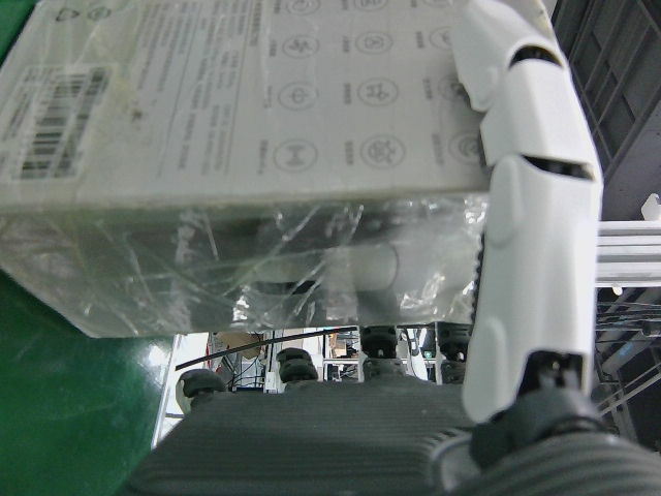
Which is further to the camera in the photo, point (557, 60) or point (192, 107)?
point (192, 107)

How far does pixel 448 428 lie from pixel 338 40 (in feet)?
0.308

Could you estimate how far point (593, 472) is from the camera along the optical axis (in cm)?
5.9

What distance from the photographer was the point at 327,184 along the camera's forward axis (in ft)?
0.322

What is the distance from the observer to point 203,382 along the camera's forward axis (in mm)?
170

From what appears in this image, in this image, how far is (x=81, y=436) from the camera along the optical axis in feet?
0.573

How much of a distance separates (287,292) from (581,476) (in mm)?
85

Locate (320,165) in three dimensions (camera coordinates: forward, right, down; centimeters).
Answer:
(10.1, -0.2, -1.8)

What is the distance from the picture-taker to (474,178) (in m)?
0.097

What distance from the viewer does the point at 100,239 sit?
0.108 m

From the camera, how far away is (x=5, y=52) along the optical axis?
0.433ft

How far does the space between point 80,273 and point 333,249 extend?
6.5 cm

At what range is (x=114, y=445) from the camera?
0.199 meters

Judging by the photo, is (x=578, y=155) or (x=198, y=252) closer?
(x=578, y=155)

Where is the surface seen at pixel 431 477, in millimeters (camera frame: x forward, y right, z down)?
(71, 15, 34)

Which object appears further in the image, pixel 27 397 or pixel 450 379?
pixel 450 379

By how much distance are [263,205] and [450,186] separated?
3.8 cm

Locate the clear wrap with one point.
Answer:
(310,270)
